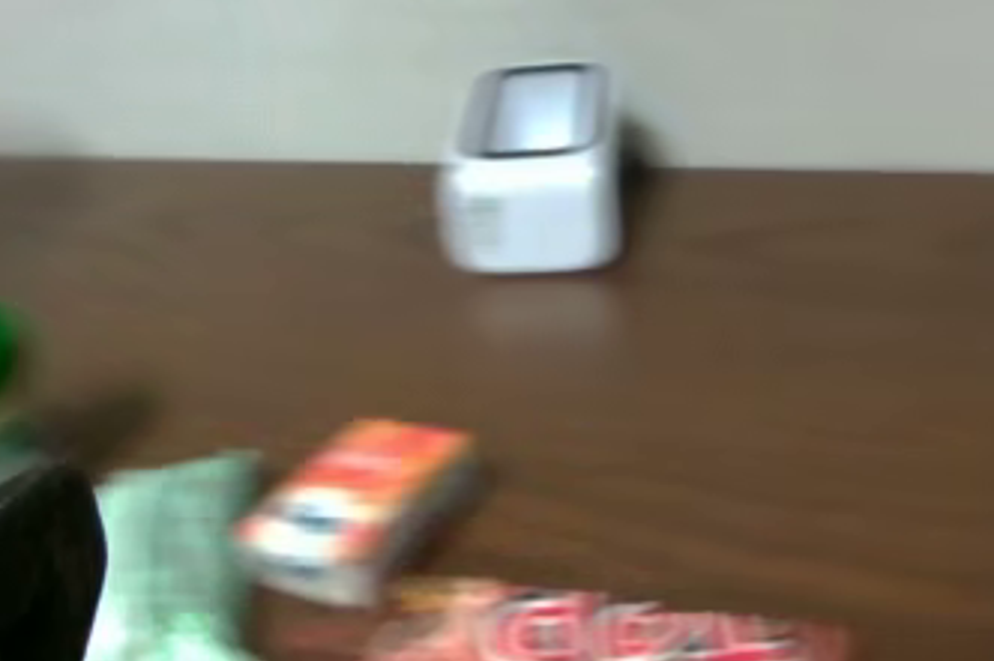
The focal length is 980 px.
Before I pick it up, is the white barcode scanner wider than 60mm? Return a boolean.
true
